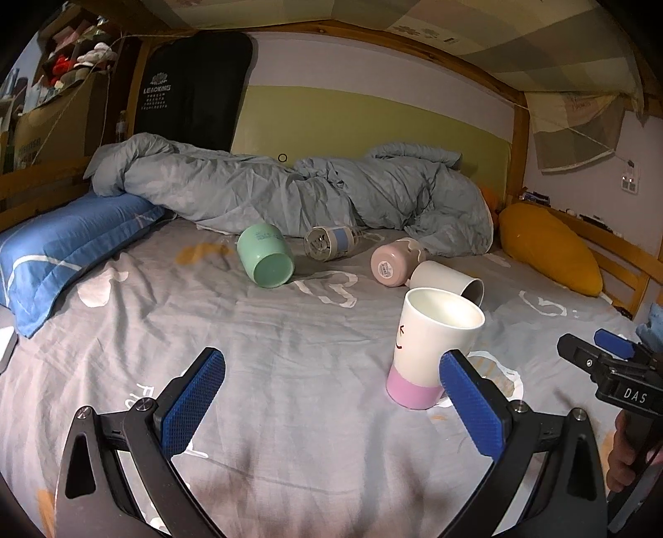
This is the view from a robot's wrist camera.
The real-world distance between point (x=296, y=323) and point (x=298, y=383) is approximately 107 mm.
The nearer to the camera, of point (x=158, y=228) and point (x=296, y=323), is point (x=296, y=323).
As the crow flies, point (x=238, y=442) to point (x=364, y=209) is 725 mm.
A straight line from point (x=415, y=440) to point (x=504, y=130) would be 1600 mm long.
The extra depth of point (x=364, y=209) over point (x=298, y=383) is 540 mm.
